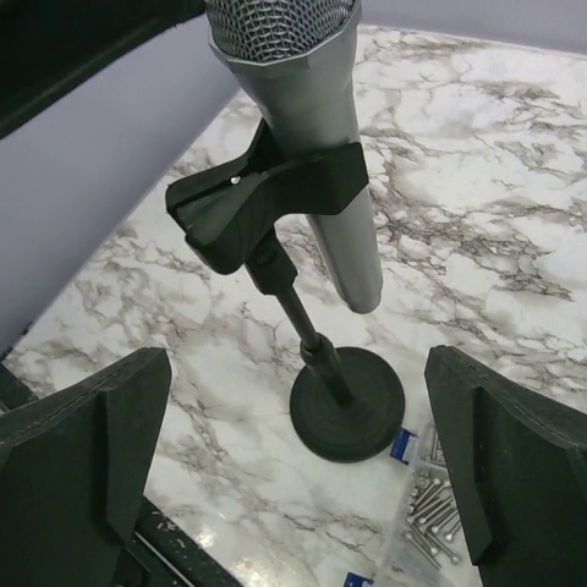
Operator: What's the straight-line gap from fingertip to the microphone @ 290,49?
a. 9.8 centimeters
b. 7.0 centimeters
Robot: a
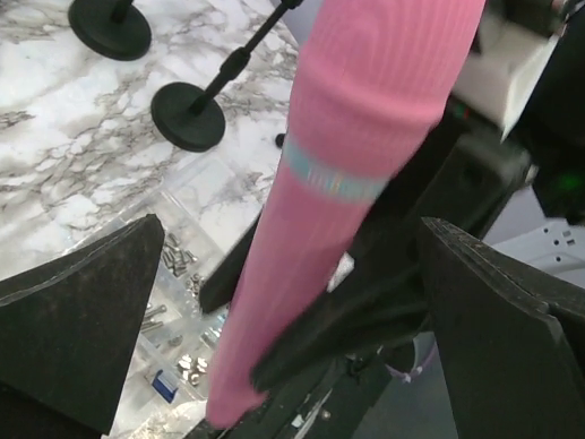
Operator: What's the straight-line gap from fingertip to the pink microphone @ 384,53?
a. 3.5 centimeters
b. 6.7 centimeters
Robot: b
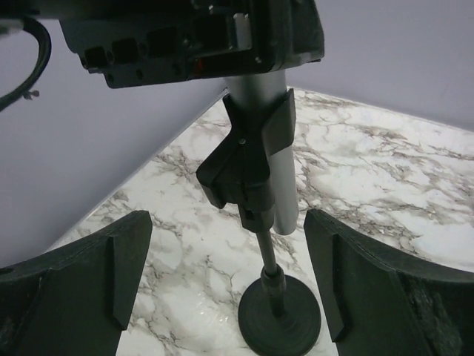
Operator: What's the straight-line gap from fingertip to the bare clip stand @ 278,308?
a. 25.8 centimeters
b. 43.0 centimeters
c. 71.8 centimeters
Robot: a
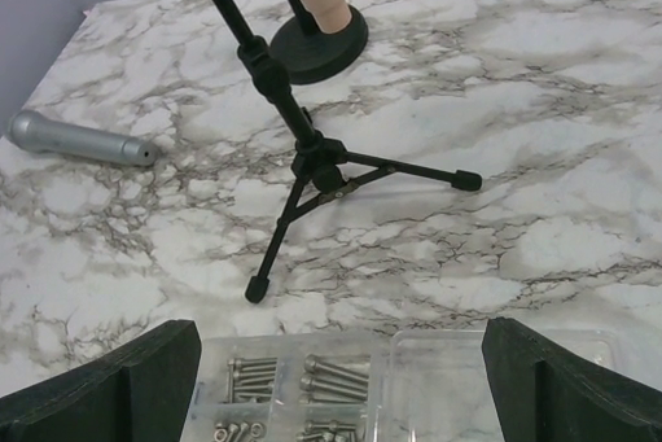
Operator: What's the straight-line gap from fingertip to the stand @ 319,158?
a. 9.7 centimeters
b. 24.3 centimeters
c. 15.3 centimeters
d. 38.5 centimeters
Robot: b
